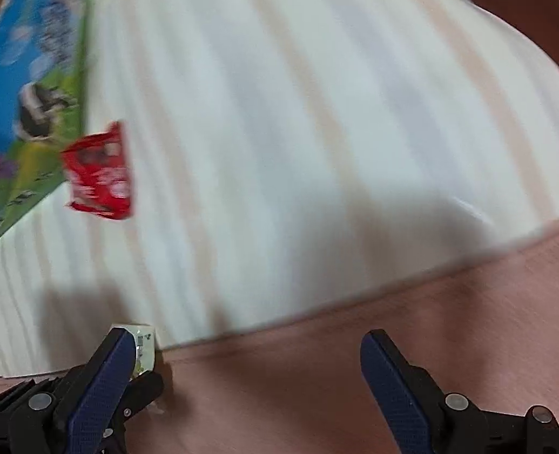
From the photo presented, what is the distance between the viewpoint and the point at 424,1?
6.65 inches

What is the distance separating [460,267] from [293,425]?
0.131 meters

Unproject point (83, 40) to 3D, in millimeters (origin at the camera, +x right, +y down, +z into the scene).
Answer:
(-180, -182, 239)

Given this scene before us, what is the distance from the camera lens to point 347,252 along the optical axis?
6.68 inches

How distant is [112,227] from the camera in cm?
21.0

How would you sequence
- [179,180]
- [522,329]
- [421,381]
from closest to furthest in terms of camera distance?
[421,381] < [522,329] < [179,180]

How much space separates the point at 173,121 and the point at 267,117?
0.066 metres

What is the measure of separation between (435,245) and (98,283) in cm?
22.2

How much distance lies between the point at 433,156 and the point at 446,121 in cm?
2.3

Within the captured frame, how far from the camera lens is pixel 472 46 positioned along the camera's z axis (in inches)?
6.28

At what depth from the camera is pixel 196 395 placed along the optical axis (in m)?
0.189

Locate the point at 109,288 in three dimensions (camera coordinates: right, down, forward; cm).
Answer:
(-11.9, 4.2, 21.0)

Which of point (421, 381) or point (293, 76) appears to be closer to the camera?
point (421, 381)

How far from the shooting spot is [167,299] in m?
0.196

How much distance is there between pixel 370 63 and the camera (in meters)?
0.180

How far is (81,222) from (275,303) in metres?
0.162

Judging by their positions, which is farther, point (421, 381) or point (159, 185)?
point (159, 185)

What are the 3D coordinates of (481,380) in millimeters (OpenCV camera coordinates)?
(118, 84, 149)

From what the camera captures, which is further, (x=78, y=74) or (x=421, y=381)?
(x=78, y=74)

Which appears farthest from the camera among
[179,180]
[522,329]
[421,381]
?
[179,180]

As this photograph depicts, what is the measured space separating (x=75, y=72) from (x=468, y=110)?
292mm

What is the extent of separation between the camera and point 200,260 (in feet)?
0.622

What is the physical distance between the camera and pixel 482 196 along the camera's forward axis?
15.8 cm
